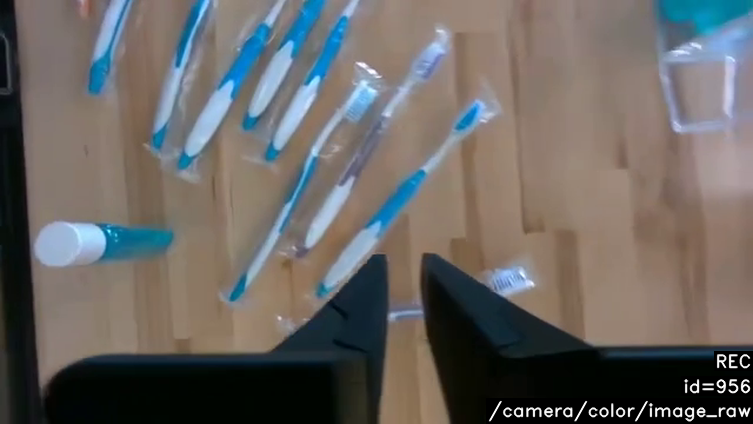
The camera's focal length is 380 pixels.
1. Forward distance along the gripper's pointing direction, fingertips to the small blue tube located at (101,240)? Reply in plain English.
Ignoring sideways offset, the small blue tube located at (101,240) is ahead of the fingertips along the gripper's pointing direction by 9.0cm.
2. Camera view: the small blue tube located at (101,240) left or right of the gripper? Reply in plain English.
In this image, the small blue tube located at (101,240) sits on the gripper's left.
